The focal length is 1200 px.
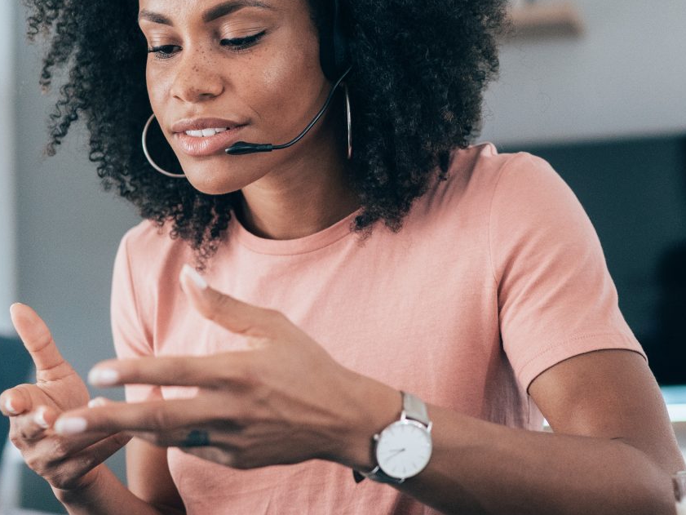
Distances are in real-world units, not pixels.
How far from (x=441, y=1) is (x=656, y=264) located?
2.59 meters

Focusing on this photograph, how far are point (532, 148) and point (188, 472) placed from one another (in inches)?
112

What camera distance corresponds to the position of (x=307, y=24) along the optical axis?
1.16 metres

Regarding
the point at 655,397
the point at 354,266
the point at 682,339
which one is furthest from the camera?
the point at 682,339

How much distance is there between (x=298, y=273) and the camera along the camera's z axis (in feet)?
3.87

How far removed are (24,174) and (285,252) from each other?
10.3 ft

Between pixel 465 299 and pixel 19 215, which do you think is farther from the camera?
pixel 19 215

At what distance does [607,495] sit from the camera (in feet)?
2.72

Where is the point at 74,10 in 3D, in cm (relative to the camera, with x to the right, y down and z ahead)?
(-30, -28, 135)

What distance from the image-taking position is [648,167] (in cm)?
366

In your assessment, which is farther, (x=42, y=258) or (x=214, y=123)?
(x=42, y=258)

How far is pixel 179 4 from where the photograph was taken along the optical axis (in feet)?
3.66

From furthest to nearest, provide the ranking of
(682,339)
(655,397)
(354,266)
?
(682,339) → (354,266) → (655,397)

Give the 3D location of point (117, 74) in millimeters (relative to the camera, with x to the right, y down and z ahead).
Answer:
(-256, -207, 1357)

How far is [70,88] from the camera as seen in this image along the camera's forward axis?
1383 millimetres

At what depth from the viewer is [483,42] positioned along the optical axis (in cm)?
127

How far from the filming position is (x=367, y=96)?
1.20 m

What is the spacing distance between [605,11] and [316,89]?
9.18 ft

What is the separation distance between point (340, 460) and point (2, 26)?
366cm

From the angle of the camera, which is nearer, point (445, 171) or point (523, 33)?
point (445, 171)

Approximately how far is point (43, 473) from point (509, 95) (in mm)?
3092

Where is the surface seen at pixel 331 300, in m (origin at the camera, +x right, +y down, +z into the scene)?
(-0.01, 0.04, 1.15)

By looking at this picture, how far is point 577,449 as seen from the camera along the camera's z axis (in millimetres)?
833
